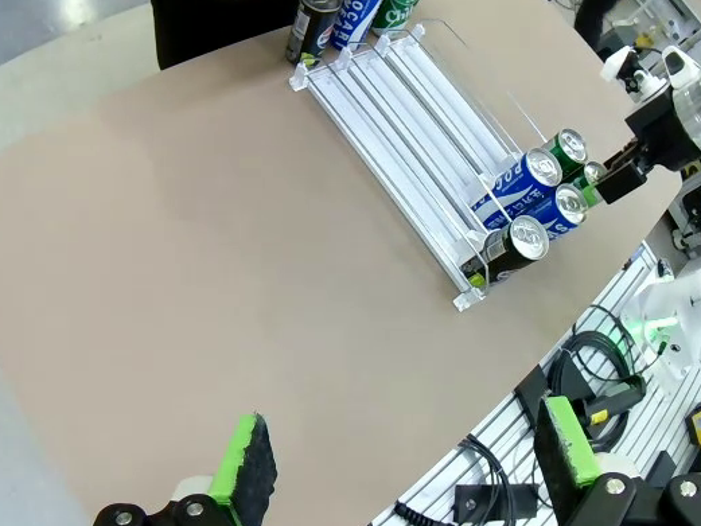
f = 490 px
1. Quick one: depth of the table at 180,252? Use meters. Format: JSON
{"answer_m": 0.515}
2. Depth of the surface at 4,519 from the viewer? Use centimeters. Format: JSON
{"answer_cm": 95.7}
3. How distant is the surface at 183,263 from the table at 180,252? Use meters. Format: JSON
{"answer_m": 0.013}
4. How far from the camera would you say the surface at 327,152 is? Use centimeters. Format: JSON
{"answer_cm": 61.1}
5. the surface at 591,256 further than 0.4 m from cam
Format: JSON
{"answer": true}
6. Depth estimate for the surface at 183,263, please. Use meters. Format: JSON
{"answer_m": 0.512}
